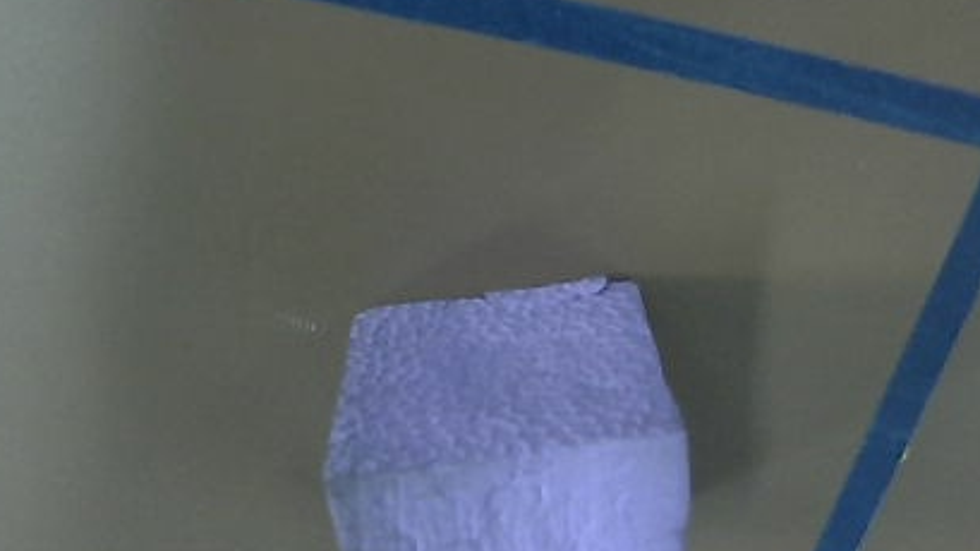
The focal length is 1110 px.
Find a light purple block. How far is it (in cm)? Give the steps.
Location: (509, 446)
Opposite edges: (342, 542), (686, 495)
Span in the image = √((686 - 342)² + (542 - 495)²) = 347 px
Physical span ≈ 5.5 cm
Distance = focal length · physical span / span in the image = 1110 · 5.5 / 347 = 17.6 cm
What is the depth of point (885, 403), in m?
0.233
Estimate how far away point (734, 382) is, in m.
0.230
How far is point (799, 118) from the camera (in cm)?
20.7
